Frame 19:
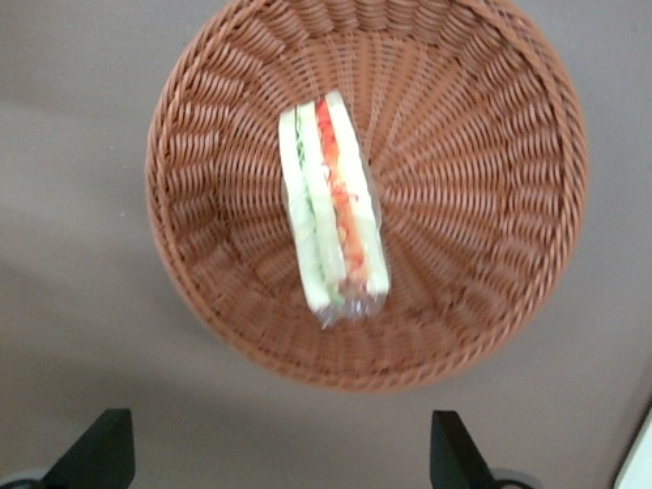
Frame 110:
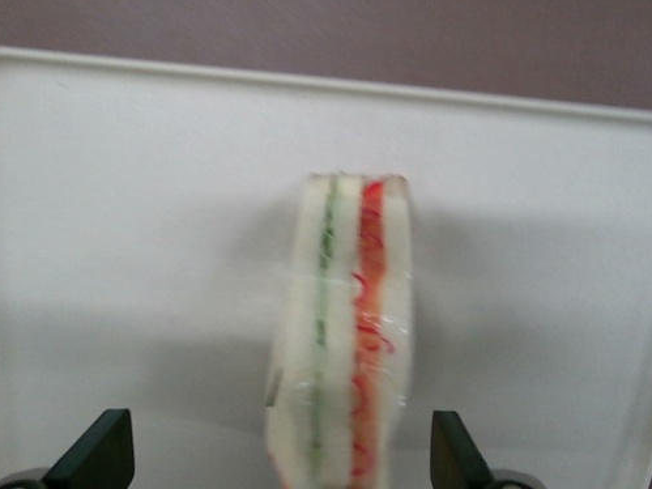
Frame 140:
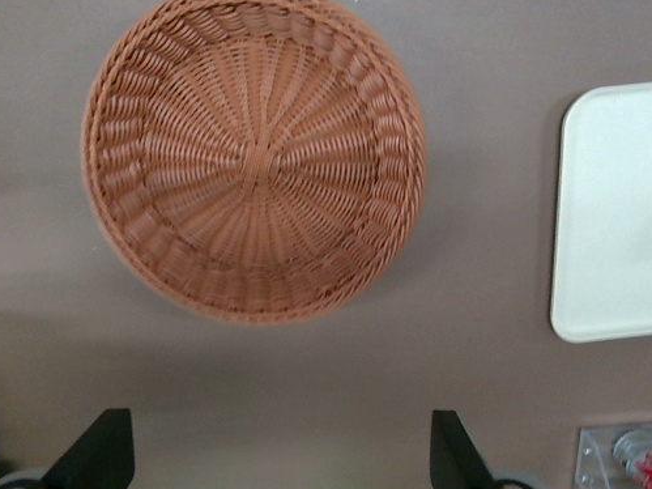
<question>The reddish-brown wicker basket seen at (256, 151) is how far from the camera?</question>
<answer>About 0.468 metres</answer>
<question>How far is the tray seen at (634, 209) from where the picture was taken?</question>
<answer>About 0.514 metres</answer>
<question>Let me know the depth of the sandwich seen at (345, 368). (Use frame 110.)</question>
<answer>About 0.187 metres</answer>
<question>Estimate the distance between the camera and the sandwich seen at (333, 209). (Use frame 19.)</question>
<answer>About 0.297 metres</answer>
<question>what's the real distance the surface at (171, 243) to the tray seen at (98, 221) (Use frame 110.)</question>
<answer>About 0.038 metres</answer>
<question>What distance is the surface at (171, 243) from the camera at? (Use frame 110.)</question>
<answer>About 0.255 metres</answer>
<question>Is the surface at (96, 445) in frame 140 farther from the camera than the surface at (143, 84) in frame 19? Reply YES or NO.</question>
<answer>NO</answer>
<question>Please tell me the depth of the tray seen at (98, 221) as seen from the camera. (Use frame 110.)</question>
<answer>About 0.252 metres</answer>
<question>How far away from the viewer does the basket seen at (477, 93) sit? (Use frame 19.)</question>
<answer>About 0.358 metres</answer>
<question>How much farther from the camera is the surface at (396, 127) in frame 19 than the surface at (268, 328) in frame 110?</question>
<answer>0.092 metres</answer>
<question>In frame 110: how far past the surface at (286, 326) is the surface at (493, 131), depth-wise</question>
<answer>About 0.047 metres</answer>
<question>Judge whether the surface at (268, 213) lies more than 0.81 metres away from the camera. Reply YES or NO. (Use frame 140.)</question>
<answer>NO</answer>
